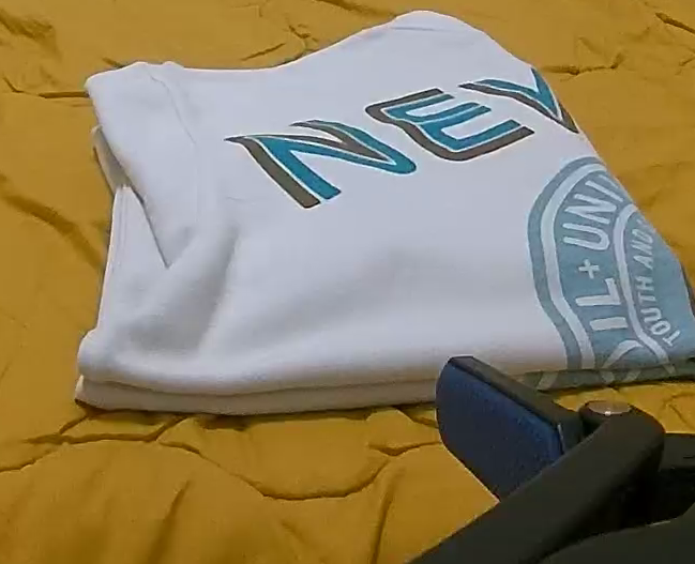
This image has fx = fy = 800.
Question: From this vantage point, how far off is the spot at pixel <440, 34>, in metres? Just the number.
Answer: 0.457

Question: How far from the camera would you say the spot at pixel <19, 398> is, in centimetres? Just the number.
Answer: 25.3

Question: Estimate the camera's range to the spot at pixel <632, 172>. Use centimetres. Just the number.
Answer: 37.9

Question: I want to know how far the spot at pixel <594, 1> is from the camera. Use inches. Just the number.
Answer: 26.3

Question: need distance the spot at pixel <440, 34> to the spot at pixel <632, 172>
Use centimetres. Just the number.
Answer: 14.9

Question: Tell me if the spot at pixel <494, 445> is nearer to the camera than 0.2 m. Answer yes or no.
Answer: yes

